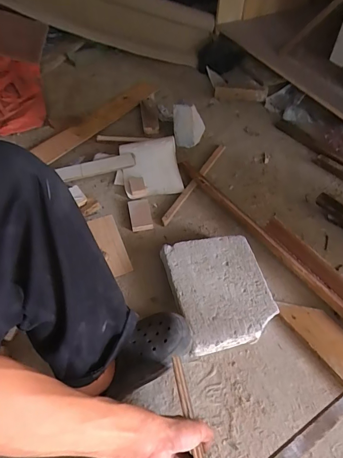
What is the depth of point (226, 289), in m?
0.731
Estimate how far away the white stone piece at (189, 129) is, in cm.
108.6
